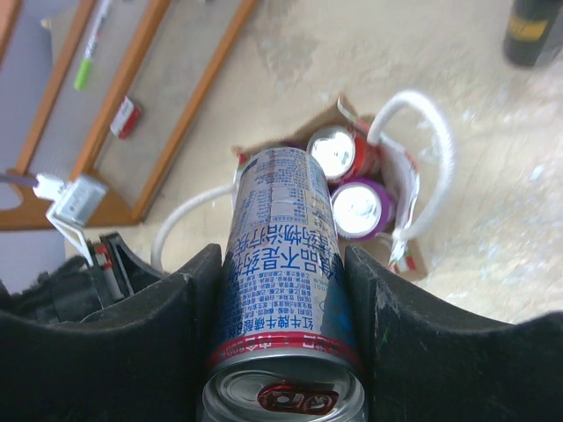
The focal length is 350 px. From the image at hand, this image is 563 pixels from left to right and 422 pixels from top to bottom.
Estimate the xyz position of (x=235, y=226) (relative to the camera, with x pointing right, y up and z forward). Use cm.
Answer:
(-2.3, -0.5, 15.3)

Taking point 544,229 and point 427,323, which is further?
point 544,229

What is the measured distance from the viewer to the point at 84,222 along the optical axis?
0.929 feet

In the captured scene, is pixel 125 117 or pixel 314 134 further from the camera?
pixel 125 117

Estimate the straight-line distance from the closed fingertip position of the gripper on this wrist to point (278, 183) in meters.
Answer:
0.036

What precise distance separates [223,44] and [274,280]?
524 mm

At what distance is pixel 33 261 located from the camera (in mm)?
712

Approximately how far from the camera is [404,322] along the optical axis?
7.5 cm

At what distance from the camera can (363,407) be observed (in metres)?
0.105

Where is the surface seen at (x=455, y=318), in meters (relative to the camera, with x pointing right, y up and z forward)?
(0.036, -0.022, 0.073)

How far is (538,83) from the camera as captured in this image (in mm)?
382

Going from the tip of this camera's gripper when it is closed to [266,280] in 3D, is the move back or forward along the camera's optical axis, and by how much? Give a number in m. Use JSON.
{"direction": "back", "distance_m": 0.036}

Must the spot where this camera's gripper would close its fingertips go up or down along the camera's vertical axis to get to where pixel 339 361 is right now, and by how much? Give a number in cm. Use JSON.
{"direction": "down", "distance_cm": 2.5}

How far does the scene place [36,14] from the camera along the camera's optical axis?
764 mm

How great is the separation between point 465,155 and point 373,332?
382mm

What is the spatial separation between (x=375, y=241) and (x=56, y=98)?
0.467m

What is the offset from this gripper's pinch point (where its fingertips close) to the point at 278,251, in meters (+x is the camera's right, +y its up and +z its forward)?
(-0.002, 0.003, -0.026)

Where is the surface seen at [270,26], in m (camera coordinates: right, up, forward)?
(-0.026, 0.291, 0.529)

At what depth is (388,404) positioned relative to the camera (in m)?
0.087

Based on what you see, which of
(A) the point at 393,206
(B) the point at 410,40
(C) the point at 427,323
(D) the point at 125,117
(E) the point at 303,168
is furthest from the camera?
(D) the point at 125,117

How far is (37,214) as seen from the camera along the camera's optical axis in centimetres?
48.6

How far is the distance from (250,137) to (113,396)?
1.671ft

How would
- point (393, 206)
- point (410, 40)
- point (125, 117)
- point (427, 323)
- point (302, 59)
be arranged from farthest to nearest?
point (125, 117)
point (302, 59)
point (410, 40)
point (393, 206)
point (427, 323)

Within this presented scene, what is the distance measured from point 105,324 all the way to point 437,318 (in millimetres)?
68

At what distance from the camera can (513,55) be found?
1.199 ft

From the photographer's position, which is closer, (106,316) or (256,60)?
(106,316)

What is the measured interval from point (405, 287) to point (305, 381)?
39mm
